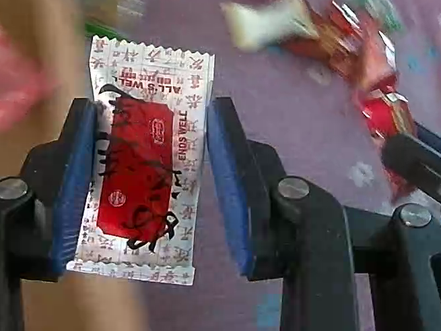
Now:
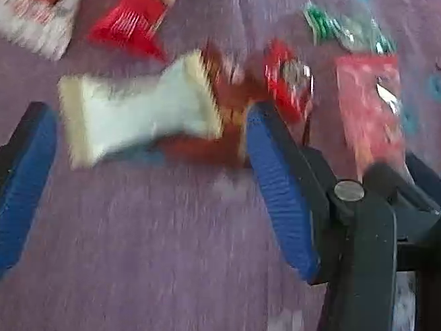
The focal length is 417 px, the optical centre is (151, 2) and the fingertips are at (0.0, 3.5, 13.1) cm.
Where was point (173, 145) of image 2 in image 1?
[290, 46]
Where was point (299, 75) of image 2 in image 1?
[352, 16]
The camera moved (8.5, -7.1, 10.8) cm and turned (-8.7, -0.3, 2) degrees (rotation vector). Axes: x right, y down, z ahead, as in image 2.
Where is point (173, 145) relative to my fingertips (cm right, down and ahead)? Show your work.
In image 1: (290, 46)
Lens distortion: small
Corrected for the turn = (290, 46) rotated by (8.7, 0.3, -2) degrees = (292, -22)
Shift in y = -22 - 145 = -167 px
Pixels from centre = -22 - 2 = -24 px
Depth = (focal length * move down - pixels from centre * move ahead) / shift = (417 * (-7.1) - (-24) * 10.8) / (-167) = (-2960.7 - (-259.2)) / (-167) = -2701.5 / (-167) = 16.2 cm
Right of the camera ≈ 0.9 cm
Down from the camera ≈ 5.8 cm
Offset = (right, down, depth) - fingertips = (0.9, 5.8, 16.2) - (0.0, 3.5, 13.1) = (0.9, 2.3, 3.1) cm
Would the fingertips close on that exact spot? no
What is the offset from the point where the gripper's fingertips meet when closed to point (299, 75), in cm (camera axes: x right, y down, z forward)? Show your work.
In image 1: (352, 16)
Lens distortion: significant, but it mostly cancels in the depth
Corrected for the turn = (352, 16) rotated by (8.7, 0.3, -2) degrees = (356, -55)
Shift in y = -55 - 75 = -130 px
Pixels from centre = -55 - 2 = -57 px
Depth = (focal length * move down - pixels from centre * move ahead) / shift = (417 * (-7.1) - (-57) * 10.8) / (-130) = (-2960.7 - (-615.6)) / (-130) = -2345.1 / (-130) = 18.0 cm
Right of the camera ≈ 6.8 cm
Down from the camera ≈ 3.3 cm
Offset = (right, down, depth) - fingertips = (6.8, 3.3, 18.0) - (0.0, 3.5, 13.1) = (6.8, -0.2, 4.9) cm
Would the fingertips close on that exact spot? no
